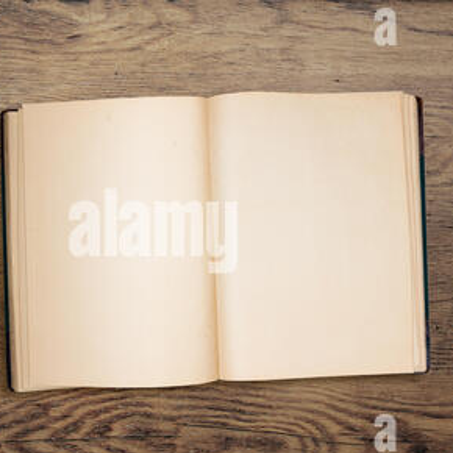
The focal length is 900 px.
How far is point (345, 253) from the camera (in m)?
0.71
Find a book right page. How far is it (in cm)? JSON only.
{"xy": [319, 236], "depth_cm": 71.3}
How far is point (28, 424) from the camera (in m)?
0.72
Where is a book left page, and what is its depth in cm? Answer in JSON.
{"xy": [105, 244], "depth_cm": 70.3}
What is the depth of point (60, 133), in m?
0.70
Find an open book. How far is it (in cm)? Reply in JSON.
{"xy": [213, 239], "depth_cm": 70.2}
